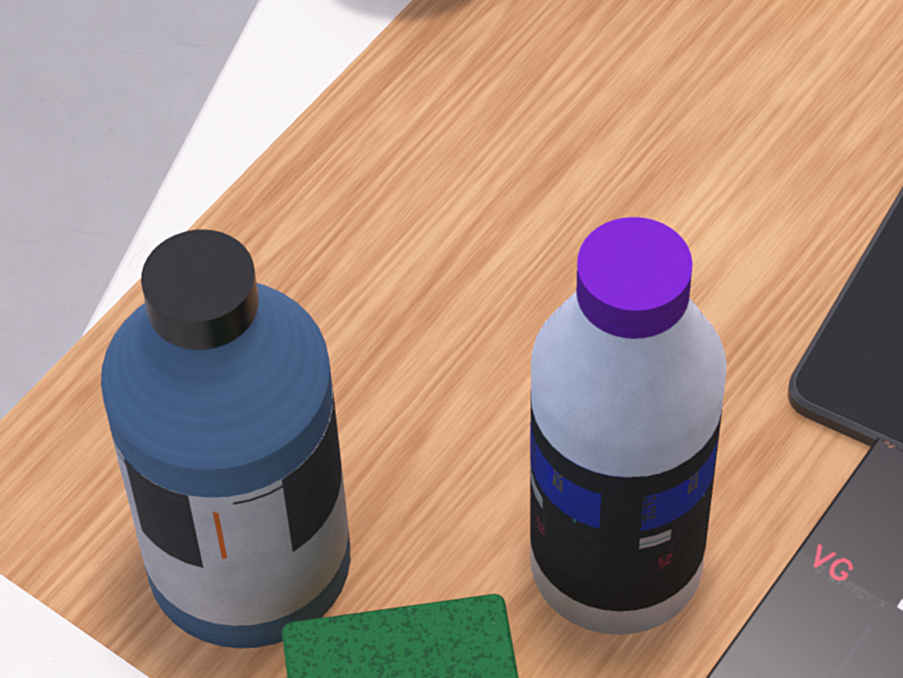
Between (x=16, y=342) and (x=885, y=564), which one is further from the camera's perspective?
(x=16, y=342)

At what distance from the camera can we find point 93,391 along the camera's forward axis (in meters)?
0.828

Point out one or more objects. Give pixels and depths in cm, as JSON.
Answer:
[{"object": "bottle", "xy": [624, 433], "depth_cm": 68.2}]

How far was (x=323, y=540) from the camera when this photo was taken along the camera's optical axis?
747 millimetres

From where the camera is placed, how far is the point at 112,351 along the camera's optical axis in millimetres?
704

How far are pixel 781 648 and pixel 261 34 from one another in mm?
413

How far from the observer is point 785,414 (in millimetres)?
817

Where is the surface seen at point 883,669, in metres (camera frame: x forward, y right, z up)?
(0.566, 0.096, -0.073)

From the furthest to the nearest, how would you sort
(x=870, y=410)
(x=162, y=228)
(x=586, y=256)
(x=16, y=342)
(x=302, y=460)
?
(x=16, y=342) → (x=162, y=228) → (x=870, y=410) → (x=302, y=460) → (x=586, y=256)

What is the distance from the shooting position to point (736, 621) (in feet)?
2.544

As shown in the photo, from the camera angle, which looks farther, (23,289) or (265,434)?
(23,289)

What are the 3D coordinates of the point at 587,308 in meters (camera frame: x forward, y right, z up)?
(0.663, 0.035, 0.008)

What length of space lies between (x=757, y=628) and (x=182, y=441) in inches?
7.26

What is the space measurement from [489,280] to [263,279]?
76mm

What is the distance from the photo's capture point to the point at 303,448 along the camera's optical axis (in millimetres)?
701

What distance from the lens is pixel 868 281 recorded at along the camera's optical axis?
83.6 centimetres

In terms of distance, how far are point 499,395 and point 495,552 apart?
5.8cm

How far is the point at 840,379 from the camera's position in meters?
0.814
